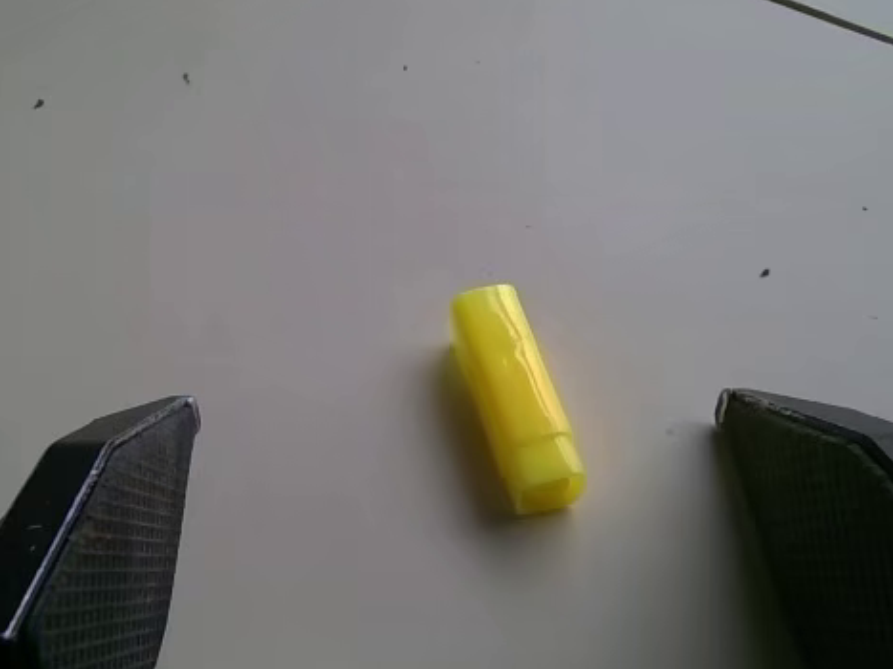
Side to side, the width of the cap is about 0.011 m.
